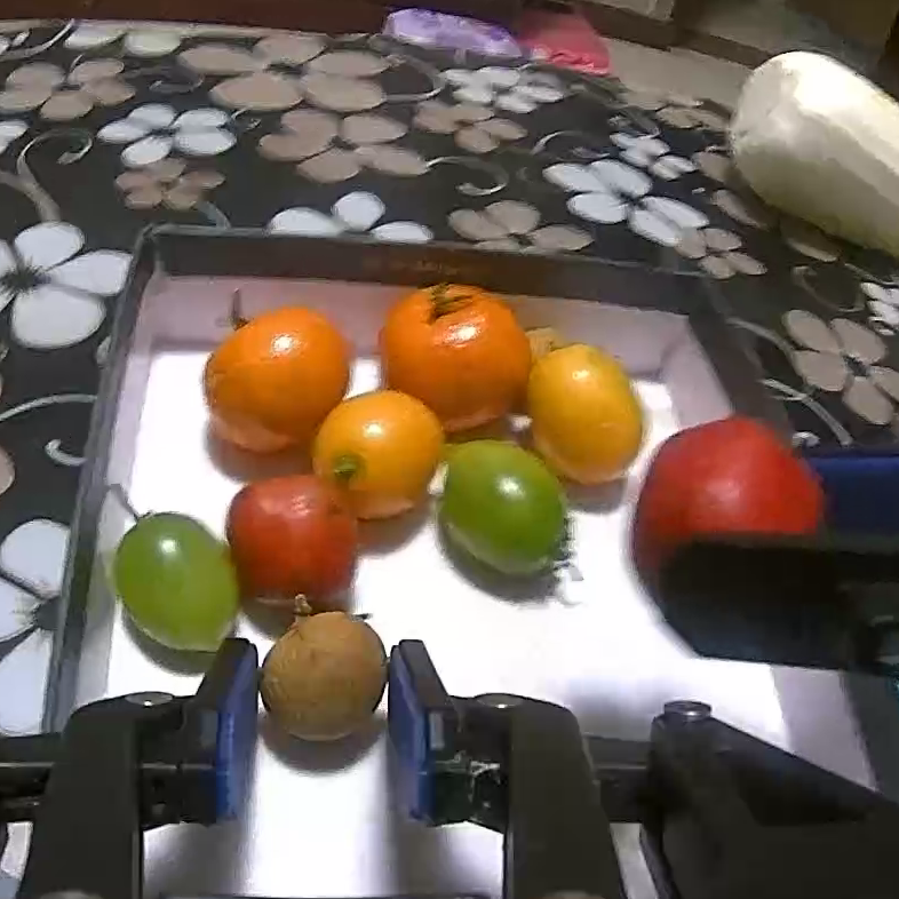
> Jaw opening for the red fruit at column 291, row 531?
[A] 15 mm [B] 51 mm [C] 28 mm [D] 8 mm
C
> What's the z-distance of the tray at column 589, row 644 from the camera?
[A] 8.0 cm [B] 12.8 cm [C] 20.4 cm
C
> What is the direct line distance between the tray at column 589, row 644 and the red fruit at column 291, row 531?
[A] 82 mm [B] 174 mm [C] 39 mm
A
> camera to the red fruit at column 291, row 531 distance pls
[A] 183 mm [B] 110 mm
A
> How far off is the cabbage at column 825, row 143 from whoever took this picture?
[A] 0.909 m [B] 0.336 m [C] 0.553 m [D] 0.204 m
B
